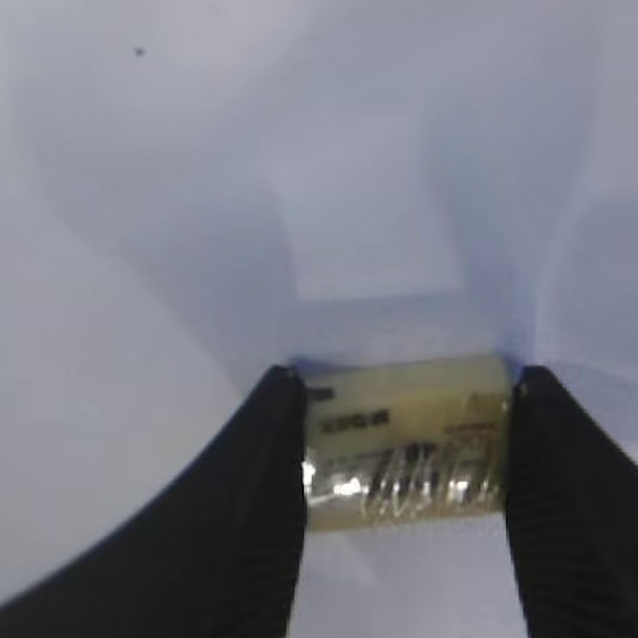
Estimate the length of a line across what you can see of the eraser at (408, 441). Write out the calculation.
True size ≈ 2.3 cm
Endpoints: (400, 363), (417, 520)
Size in pixels = √((417 - 400)² + (520 - 363)²) = 158 px
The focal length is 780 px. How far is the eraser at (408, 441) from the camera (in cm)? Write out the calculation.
Depth = focal length · true size / size in pixels = 780 · 2.3 / 158 = 11.4 cm
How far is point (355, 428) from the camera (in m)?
0.112
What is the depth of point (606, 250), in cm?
11.9
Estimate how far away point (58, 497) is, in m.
0.124
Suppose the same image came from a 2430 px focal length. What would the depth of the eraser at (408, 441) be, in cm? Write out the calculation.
Depth = focal length · true size / size in pixels = 2430 · 2.3 / 158 = 35.4 cm
